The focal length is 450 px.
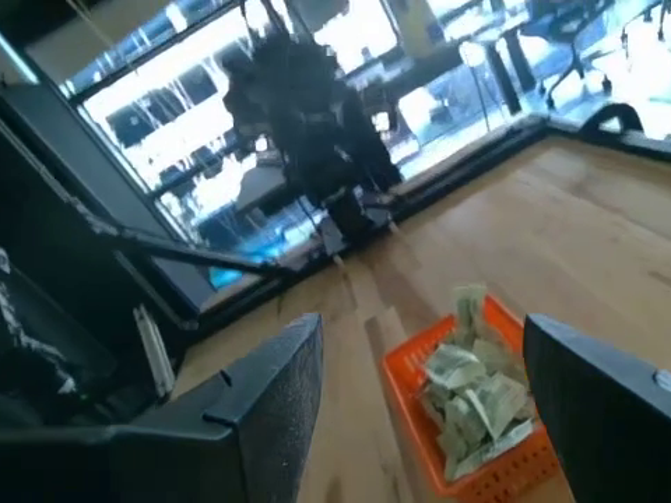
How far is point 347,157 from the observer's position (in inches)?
28.28

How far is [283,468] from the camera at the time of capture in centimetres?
7.8

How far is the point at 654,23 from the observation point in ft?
9.66

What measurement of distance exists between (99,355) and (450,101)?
277.4cm

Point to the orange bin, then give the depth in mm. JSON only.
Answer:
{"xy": [470, 400], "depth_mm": 310}

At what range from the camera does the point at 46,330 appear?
84.4 centimetres

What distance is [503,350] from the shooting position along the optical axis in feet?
1.14

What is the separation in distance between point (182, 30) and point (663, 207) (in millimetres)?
3296

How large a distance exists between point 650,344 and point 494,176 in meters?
0.44

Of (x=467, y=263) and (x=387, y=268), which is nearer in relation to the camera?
(x=467, y=263)

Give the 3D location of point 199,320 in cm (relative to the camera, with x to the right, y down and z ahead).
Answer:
(-23.3, 12.0, 81.7)

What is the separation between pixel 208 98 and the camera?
3.20 metres

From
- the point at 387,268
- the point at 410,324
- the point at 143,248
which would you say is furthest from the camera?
the point at 143,248

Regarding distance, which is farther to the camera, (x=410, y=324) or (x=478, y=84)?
(x=478, y=84)

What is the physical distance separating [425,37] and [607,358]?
136.6cm

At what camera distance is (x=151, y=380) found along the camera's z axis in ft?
2.58

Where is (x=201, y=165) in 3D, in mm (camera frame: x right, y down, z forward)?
(-908, -593, 3254)

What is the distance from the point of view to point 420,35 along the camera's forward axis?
4.161ft
